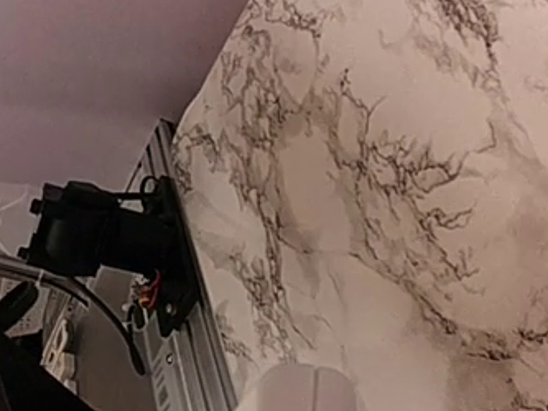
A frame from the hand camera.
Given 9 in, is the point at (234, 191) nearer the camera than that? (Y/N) N
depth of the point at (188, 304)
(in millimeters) 506 mm
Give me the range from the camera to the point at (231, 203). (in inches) 19.7 in
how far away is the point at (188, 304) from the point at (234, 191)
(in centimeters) 11.1 cm
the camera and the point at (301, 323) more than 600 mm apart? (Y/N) N
